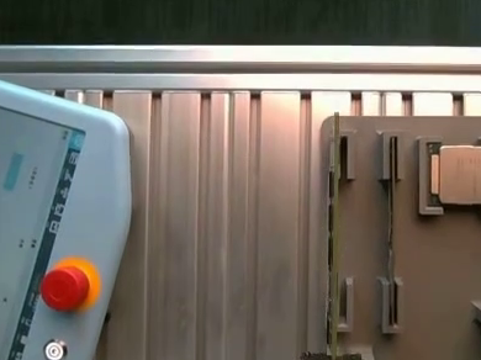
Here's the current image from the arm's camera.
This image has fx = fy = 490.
Operator: Tell me how wide the red stop button seen at column 67, row 284 is.
Robot: 0.030m
Operator: For this image, determine the depth of the red stop button seen at column 67, row 284.
Robot: 0.324m
